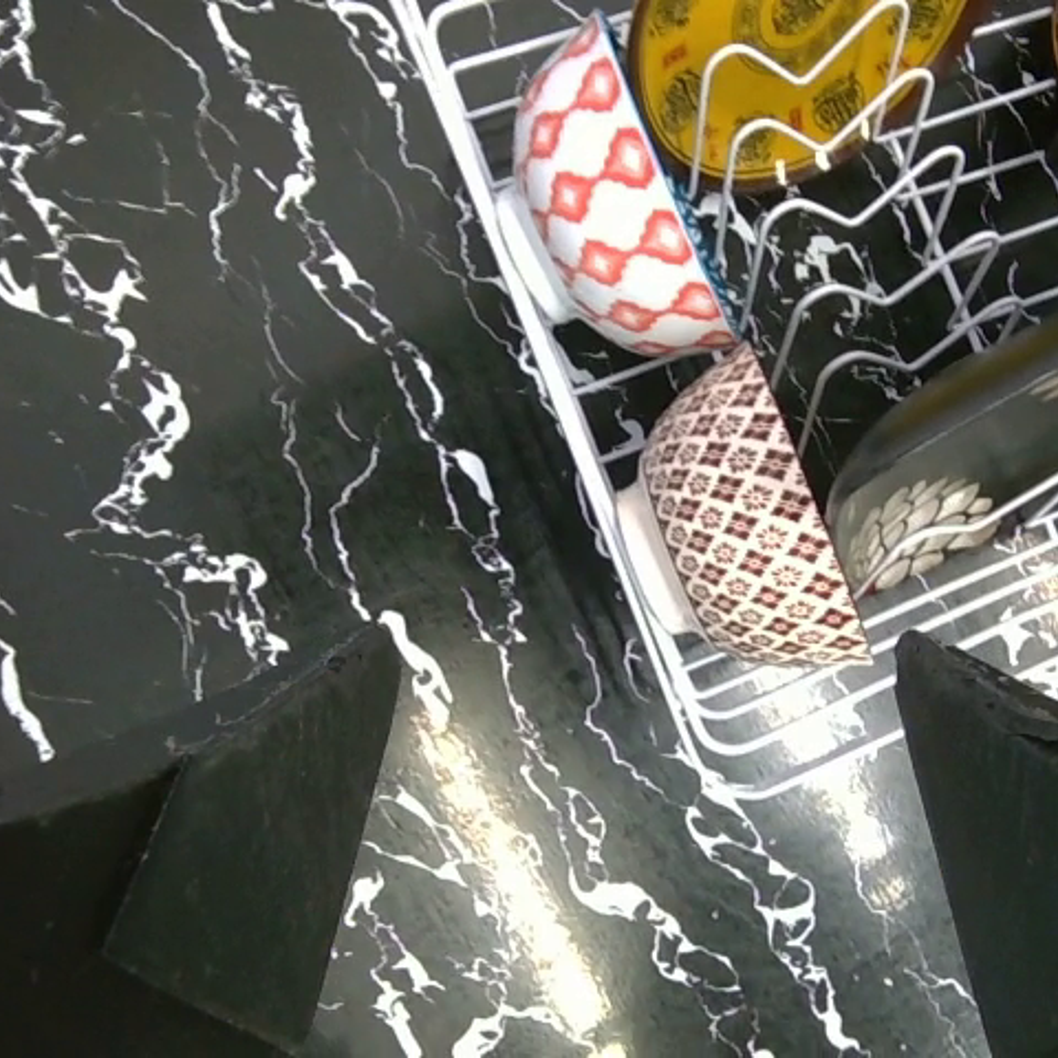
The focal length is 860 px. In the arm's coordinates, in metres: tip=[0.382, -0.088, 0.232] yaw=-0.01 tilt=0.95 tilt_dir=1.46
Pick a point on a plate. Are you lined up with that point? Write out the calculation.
Plate: pixel (679, 34)
Where the gripper would land if lowered vertically: (584, 619)
Error right in the image ≈ 0.026 m
Error up in the image ≈ 0.206 m
Image right, in the arm's axes = (cos(yaw), sin(yaw)) = (cos(-0.01), sin(-0.01)) = (1.000, -0.010)
Image up, in the arm's axes = (-sin(yaw), cos(yaw)) = (0.010, 1.000)
Move = error right · image right + error up · image up = 0.026 · (1.000, -0.010) + 0.206 · (0.010, 1.000) = (0.028, 0.206) m
Target = tip + move = (0.382, -0.088) + (0.028, 0.206) = (0.410, 0.118) m
Distance to move = √(0.028² + 0.206²) = 0.208 m
Lined up (within 0.02 m)? 0.208 ≥ 0.02, so no
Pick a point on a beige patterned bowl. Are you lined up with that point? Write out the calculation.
Beige patterned bowl: pixel (717, 519)
Where the gripper would land if lowered vertically: (584, 619)
Error right in the image ≈ 0.033 m
Error up in the image ≈ 0.032 m
Image right, in the arm's axes = (cos(yaw), sin(yaw)) = (cos(-0.01), sin(-0.01)) = (1.000, -0.010)
Image up, in the arm's axes = (-sin(yaw), cos(yaw)) = (0.010, 1.000)
Move = error right · image right + error up · image up = 0.033 · (1.000, -0.010) + 0.032 · (0.010, 1.000) = (0.033, 0.032) m
Target = tip + move = (0.382, -0.088) + (0.033, 0.032) = (0.415, -0.056) m
Distance to move = √(0.033² + 0.032²) = 0.046 m
Lined up (within 0.02 m)? 0.046 ≥ 0.02, so no
